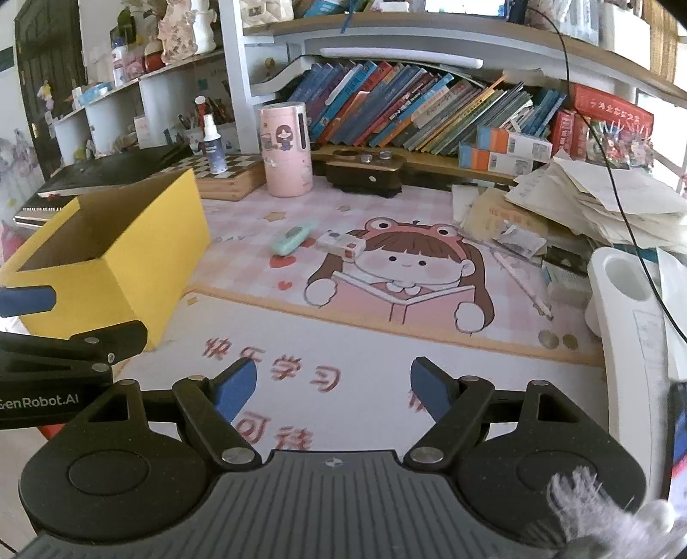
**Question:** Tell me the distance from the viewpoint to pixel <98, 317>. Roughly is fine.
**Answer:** Somewhere near 10 inches.

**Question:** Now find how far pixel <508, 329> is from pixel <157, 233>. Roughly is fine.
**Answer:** Estimated: 15 inches.

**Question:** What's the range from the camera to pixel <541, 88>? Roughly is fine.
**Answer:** It's roughly 18 inches from the lens.

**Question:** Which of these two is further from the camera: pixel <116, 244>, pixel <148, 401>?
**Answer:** Pixel <116, 244> is further.

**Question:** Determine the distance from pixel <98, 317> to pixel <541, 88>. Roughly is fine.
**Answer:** roughly 33 inches

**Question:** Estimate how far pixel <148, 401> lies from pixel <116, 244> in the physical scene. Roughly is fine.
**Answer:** Around 9 inches, point to point.

